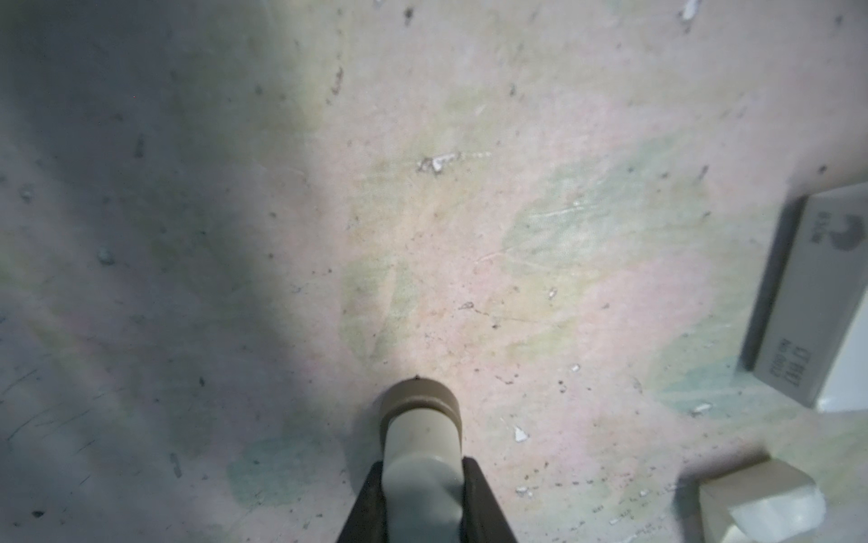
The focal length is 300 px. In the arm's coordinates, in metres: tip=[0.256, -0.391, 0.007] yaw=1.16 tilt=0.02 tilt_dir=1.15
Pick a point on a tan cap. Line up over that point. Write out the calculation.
Tan cap: at (420, 422)
Where the gripper would land: (419, 472)
Offset right in the image ~ 0.000 m
Offset up in the image ~ 0.021 m
Image right, in the arm's axes = (cos(yaw), sin(yaw)) = (cos(1.16), sin(1.16)) = (0.399, 0.917)
Image up, in the arm's axes = (-sin(yaw), cos(yaw)) = (-0.917, 0.399)
Move = offset right * image right + offset up * image up = 0.000 * (0.399, 0.917) + 0.021 * (-0.917, 0.399) = (-0.019, 0.008) m
Target = tip + move = (0.256, -0.391) + (-0.019, 0.008) = (0.237, -0.383) m
Length of the move = sqrt((-0.019)**2 + 0.008**2) = 0.021 m
Already lined up (within 0.02 m)? 0.021 >= 0.02, so no
